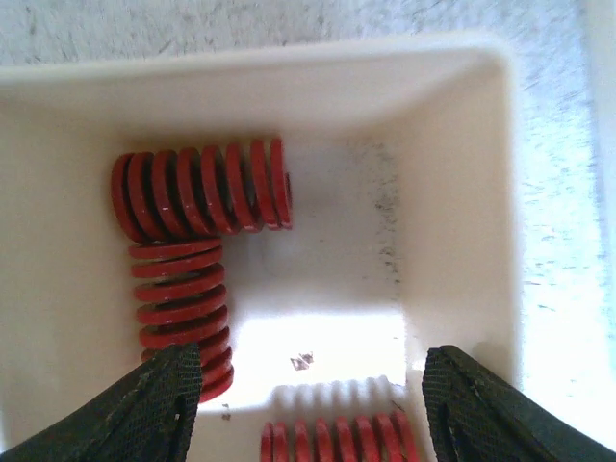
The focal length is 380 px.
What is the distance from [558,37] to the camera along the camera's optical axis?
13.3 cm

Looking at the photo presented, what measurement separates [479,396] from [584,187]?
11.2 centimetres

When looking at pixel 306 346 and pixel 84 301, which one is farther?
pixel 306 346

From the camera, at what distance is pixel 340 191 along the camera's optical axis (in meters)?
0.140

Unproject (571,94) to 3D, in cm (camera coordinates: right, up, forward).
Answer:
(9.4, 5.1, 13.5)

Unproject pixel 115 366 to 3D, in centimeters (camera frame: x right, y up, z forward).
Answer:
(-6.1, -4.0, 11.5)

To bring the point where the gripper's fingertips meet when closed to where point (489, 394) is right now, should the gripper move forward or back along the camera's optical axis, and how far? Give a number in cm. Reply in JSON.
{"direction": "back", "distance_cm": 3.1}

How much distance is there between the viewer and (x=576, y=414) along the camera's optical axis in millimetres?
148

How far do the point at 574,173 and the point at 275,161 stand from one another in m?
0.111

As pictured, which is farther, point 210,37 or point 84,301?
point 210,37

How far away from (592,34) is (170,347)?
6.64 inches

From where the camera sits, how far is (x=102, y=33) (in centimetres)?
13.6

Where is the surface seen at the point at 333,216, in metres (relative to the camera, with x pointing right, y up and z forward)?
(0.007, 0.007, 0.141)

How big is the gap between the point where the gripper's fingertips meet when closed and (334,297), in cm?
5.0

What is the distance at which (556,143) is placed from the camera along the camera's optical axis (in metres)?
0.137

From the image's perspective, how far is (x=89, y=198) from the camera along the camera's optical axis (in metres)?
0.108

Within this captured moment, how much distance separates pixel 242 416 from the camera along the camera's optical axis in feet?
0.491

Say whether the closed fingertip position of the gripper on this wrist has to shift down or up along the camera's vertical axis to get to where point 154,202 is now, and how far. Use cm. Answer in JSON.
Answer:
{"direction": "up", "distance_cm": 4.4}

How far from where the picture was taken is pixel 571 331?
0.475ft

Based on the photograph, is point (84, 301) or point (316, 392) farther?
point (316, 392)

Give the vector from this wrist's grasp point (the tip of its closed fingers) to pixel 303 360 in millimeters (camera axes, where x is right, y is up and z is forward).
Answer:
(-5, -15, 51)

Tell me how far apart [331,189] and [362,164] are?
15mm

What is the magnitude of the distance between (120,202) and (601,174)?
166mm

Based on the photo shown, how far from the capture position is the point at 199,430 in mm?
151

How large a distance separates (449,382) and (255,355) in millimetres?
86
